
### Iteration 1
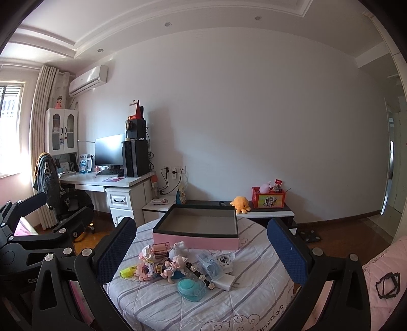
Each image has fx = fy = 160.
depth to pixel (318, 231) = 1.45 metres
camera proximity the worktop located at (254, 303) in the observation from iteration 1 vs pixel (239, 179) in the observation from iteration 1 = the worktop located at (254, 303) in the observation from iteration 1
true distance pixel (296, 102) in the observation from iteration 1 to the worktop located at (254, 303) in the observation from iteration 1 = 1.85 metres

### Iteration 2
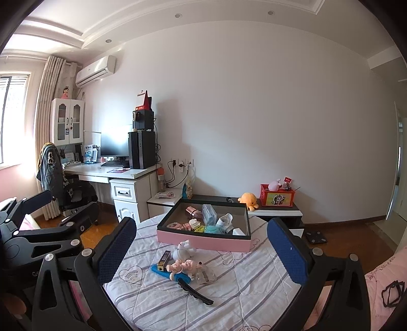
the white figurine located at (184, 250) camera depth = 0.37 metres
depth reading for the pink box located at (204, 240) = 0.41 metres
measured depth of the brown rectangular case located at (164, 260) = 0.33 metres

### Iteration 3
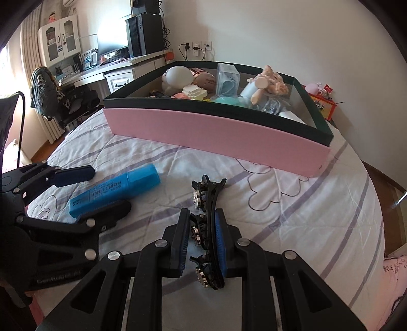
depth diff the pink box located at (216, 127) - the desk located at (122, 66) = -0.63 metres
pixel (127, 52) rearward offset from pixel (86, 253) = 0.99 metres

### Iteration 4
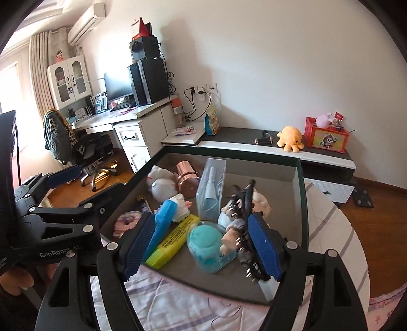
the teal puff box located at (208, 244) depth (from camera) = 0.17 metres
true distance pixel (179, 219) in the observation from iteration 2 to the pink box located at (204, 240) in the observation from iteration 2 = 0.19 metres
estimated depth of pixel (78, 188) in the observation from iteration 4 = 1.57 metres
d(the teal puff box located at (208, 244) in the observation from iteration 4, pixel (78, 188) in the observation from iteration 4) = 2.12 metres
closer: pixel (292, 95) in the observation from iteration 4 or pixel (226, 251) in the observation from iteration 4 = pixel (226, 251) in the observation from iteration 4
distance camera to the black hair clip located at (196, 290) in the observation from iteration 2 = 0.27 metres
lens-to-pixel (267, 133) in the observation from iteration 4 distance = 1.06 metres
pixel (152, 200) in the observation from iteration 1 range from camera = 1.61 metres
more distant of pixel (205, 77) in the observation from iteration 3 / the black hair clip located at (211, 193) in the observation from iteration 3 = pixel (205, 77) in the observation from iteration 3
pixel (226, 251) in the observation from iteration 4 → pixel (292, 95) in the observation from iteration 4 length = 1.20 metres
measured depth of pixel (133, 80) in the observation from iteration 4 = 0.95 metres
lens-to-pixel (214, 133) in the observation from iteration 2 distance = 1.55 metres
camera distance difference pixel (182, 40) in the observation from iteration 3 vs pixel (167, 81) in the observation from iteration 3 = 0.73 metres
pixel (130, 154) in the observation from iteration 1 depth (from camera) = 1.41 metres
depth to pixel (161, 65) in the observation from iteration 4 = 1.04 metres
